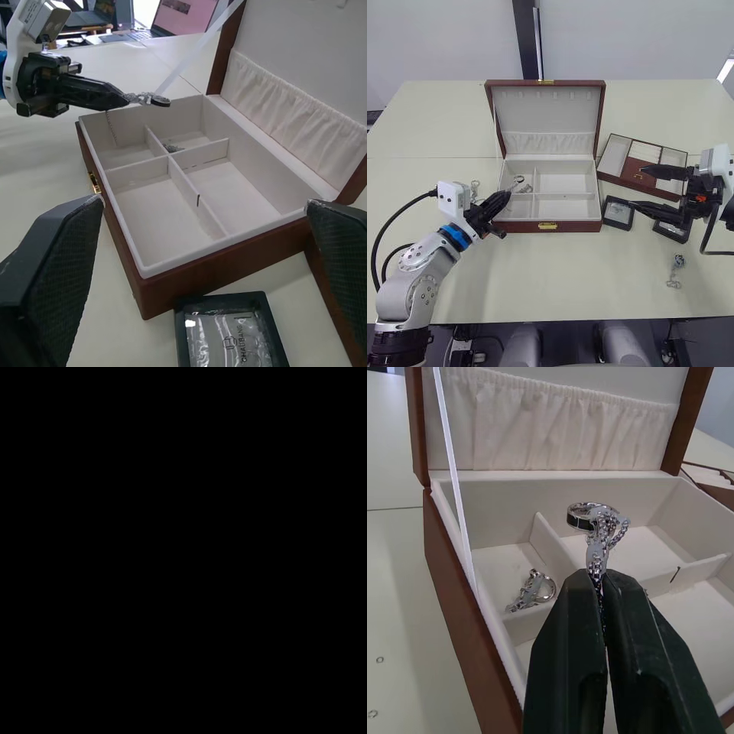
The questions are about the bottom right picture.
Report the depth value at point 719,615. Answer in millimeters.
Around 217 mm.
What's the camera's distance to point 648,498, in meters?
Around 0.268 m.
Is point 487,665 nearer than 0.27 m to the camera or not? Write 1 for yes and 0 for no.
1
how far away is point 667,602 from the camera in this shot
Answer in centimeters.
Around 21.7 cm.
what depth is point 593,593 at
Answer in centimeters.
Around 7.9 cm.
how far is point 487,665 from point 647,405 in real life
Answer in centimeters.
Around 23.0 cm.
